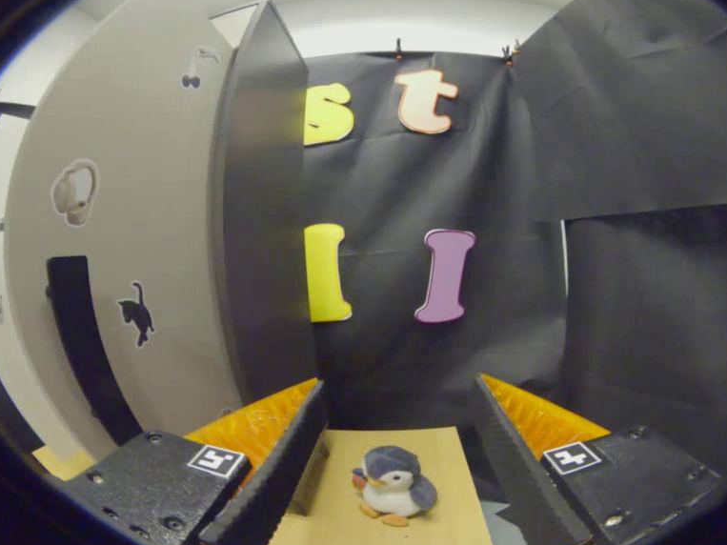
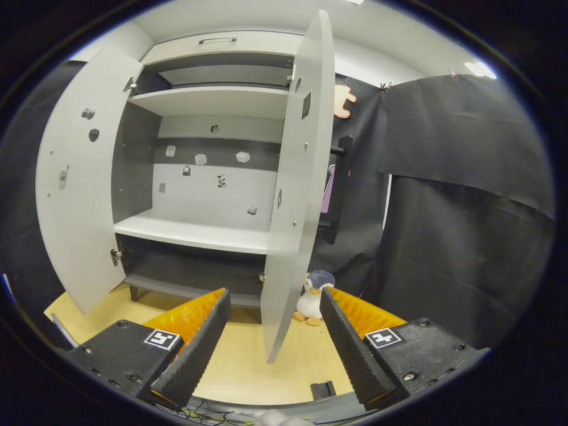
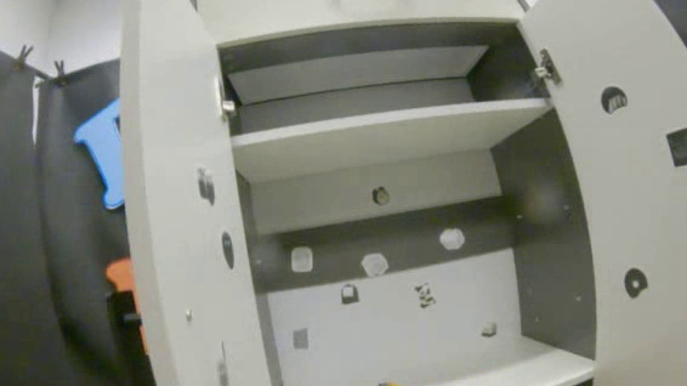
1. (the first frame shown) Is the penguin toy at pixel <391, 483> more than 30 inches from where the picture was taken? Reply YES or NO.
NO
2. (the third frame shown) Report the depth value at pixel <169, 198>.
Depth: 8.1 inches.
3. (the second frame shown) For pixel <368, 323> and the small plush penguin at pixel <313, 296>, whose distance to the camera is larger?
Probably the small plush penguin at pixel <313, 296>.
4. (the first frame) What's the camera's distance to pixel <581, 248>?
It's roughly 23.1 inches from the lens.
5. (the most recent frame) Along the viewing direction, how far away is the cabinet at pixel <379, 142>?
The camera is 22.6 inches from the cabinet at pixel <379, 142>.
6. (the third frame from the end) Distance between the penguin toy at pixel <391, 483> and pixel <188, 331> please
Approximately 16.0 inches.
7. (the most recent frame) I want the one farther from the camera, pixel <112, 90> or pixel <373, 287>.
My answer is pixel <112, 90>.
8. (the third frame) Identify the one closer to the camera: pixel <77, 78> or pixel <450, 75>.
Pixel <450, 75> is closer.
